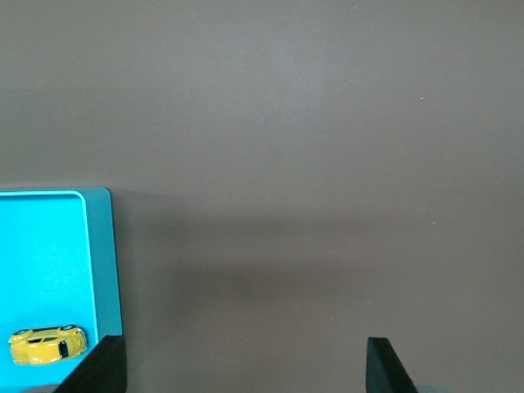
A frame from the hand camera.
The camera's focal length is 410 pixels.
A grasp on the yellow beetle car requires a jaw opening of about 0.05 meters.
